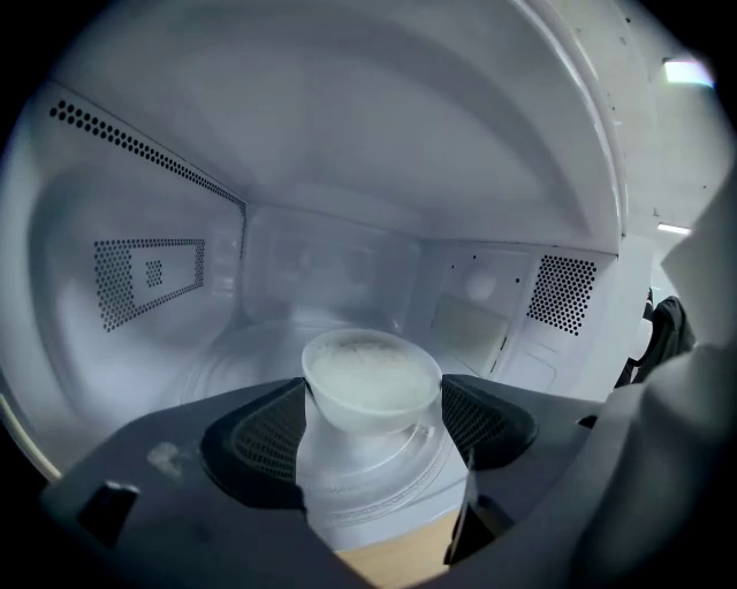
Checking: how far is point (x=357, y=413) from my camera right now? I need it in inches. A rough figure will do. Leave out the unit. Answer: 3
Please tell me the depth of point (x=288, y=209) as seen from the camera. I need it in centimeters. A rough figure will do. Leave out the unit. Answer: 21
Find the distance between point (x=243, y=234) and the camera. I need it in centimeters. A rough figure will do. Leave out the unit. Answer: 20
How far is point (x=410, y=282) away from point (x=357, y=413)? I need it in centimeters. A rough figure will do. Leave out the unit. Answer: 25
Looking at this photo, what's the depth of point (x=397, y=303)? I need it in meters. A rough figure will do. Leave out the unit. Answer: 0.29
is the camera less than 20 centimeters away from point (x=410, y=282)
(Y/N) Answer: N.
